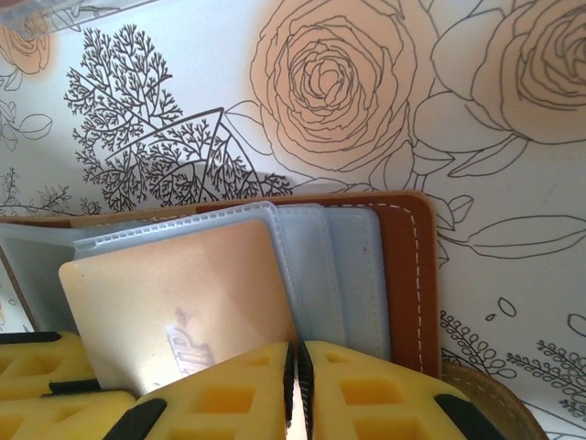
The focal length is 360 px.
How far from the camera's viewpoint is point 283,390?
0.07m

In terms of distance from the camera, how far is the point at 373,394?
0.07 metres

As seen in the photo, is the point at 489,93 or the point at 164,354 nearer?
the point at 489,93

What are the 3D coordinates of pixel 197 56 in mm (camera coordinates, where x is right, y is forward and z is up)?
(-24, 87, 40)

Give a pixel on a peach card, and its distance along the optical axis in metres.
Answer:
(174,302), 0.090 metres

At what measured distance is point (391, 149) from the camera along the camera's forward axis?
0.07 m

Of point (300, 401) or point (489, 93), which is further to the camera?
point (300, 401)

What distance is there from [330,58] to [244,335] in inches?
2.70

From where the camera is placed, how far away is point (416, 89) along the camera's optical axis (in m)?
0.07

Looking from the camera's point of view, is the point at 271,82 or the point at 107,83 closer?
the point at 271,82

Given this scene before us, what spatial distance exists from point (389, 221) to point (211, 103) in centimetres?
5.2

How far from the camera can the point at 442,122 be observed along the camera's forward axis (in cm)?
6.8

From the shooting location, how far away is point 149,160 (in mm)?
105

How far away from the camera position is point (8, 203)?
14.9 cm

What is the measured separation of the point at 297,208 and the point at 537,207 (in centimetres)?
4.7

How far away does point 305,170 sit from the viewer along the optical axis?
84 millimetres

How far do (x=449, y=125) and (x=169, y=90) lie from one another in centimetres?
7.0

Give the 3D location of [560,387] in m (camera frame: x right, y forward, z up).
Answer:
(0.054, 0.073, -0.034)
